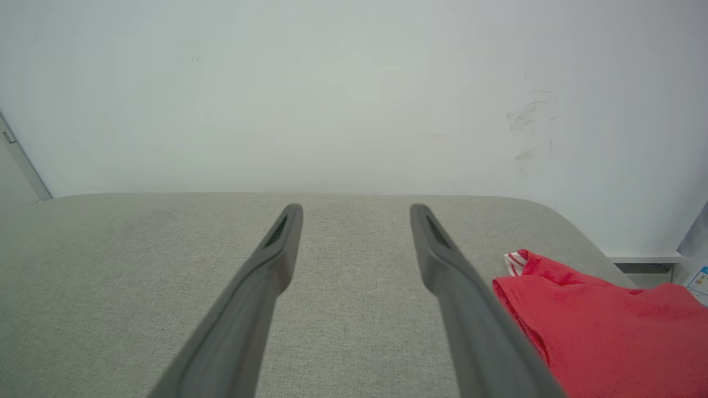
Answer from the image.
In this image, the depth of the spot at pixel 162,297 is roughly 30 centimeters.
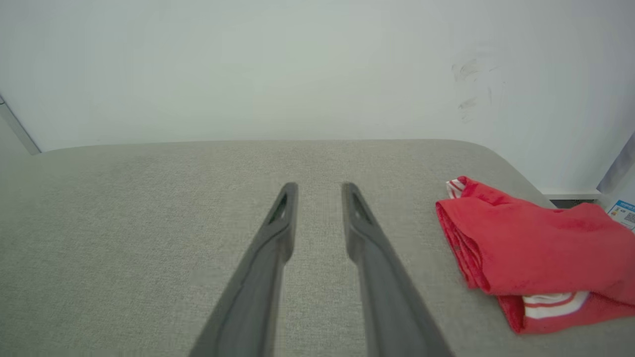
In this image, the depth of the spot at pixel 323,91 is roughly 65 centimeters.
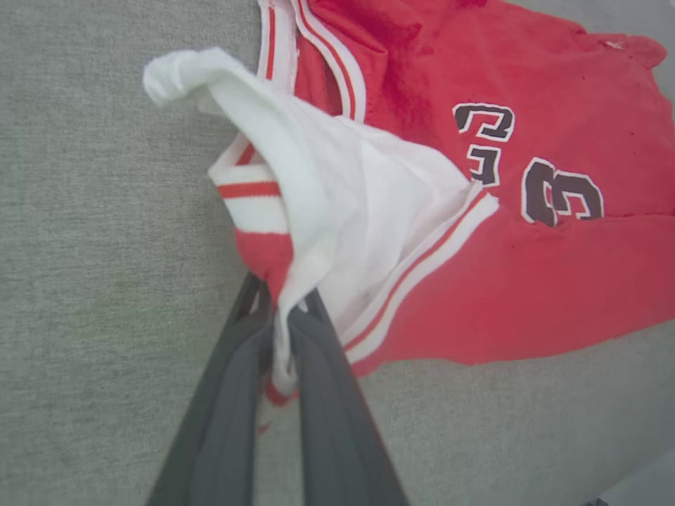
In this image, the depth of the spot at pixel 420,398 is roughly 18 centimeters.
